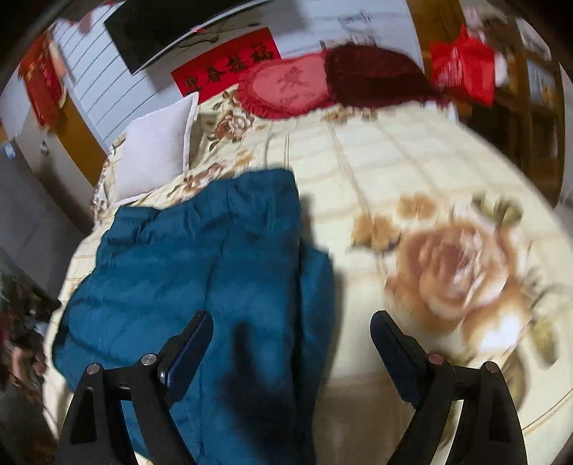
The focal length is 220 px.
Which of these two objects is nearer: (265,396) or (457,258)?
(265,396)

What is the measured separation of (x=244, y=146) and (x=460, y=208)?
0.638m

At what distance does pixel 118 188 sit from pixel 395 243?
94.7 centimetres

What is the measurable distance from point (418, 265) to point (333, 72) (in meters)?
0.803

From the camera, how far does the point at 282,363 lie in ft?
0.392

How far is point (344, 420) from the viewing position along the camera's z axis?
0.418 ft

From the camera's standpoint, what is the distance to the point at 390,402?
0.407 ft

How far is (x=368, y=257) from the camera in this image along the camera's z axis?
0.692ft

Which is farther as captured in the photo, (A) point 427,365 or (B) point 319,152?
(B) point 319,152

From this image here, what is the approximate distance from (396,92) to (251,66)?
592 mm

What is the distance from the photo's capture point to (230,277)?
161 mm

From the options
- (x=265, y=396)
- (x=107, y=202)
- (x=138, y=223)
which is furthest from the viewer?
(x=107, y=202)

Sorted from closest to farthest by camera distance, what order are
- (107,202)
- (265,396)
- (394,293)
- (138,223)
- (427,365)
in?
1. (427,365)
2. (265,396)
3. (394,293)
4. (138,223)
5. (107,202)

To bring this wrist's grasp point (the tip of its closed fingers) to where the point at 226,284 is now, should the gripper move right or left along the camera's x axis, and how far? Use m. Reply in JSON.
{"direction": "left", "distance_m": 0.047}

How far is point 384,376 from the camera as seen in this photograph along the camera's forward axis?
139 mm

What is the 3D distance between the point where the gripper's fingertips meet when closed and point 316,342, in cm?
3.4

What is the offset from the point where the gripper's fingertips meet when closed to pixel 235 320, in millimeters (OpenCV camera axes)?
(-36, 7, 9)

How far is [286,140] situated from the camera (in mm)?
478

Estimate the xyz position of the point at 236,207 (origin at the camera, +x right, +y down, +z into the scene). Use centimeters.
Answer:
(-5.4, -4.8, 22.2)

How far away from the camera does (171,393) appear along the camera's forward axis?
0.060 meters

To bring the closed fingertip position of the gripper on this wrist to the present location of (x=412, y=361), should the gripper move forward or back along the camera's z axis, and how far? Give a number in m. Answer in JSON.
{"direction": "back", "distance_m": 0.062}

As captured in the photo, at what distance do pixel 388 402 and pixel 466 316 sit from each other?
97 mm

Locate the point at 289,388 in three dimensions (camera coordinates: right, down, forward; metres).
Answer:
(0.001, 0.079, 0.113)

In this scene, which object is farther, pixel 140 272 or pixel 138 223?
pixel 138 223

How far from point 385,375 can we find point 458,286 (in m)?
0.104

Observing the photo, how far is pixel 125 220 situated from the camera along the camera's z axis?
251mm

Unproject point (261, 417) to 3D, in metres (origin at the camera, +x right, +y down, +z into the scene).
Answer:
(-0.015, 0.092, 0.099)
